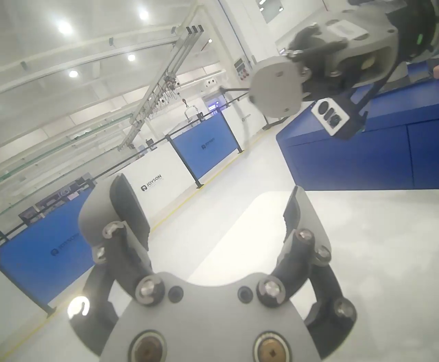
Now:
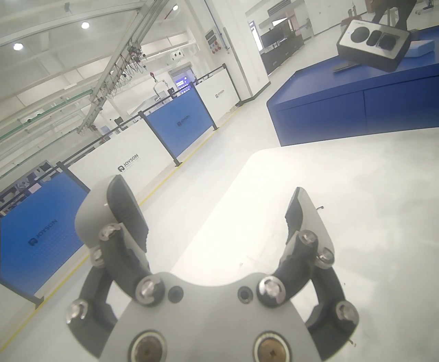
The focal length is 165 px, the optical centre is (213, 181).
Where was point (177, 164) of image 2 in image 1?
[198, 186]
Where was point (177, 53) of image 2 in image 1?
[211, 81]
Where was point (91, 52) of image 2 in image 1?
[134, 81]
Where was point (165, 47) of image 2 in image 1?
[200, 76]
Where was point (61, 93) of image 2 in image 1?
[108, 115]
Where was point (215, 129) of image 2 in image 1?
[240, 151]
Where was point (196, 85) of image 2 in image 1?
[223, 110]
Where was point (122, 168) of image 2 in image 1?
[145, 188]
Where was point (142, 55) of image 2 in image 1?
[177, 83]
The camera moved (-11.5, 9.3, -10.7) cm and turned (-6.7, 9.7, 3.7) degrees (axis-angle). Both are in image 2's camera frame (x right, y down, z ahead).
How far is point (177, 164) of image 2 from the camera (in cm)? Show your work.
Same point in image 1: (198, 186)
Lens distortion: small
Corrected for the turn = (198, 186) rotated by (6.7, -9.7, -3.7) degrees = (169, 168)
Parallax in x = 169 - 177 = -8 px, too small to triangulate
Depth by eye: about 335.5 cm
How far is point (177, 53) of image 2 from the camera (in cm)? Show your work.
Same point in image 1: (211, 81)
Lens distortion: small
Corrected for the turn = (211, 81) rotated by (6.7, -9.7, -3.7) degrees = (173, 51)
Parallax in x = 173 - 177 = -4 px, too small to triangulate
Depth by eye: about 560.5 cm
